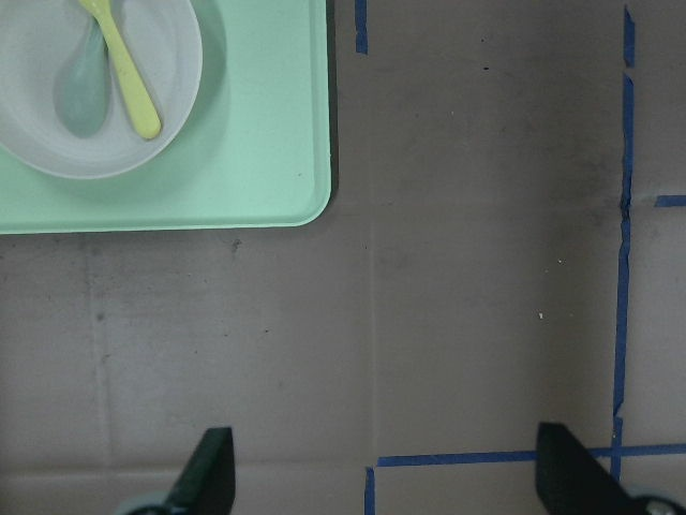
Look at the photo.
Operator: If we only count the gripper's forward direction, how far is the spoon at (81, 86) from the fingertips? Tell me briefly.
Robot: Close to 28.7 centimetres.
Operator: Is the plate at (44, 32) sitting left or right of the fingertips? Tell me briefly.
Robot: Going by the photo, left.
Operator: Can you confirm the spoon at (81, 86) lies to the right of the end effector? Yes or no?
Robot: No
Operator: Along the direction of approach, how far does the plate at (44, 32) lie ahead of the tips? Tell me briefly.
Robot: About 28.6 centimetres.
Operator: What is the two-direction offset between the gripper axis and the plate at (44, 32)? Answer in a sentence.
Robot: The gripper should go 26.9 centimetres left and 21.9 centimetres up.
